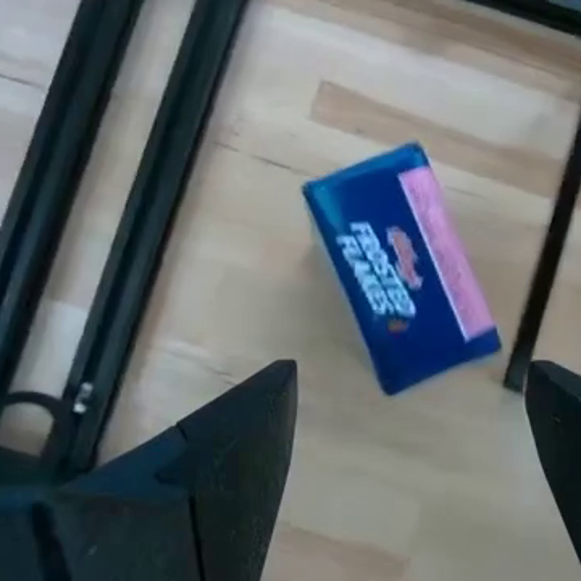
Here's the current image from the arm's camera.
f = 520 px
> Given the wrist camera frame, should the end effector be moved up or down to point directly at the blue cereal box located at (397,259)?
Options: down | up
up
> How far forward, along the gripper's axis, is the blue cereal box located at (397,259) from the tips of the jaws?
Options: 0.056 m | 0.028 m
0.056 m
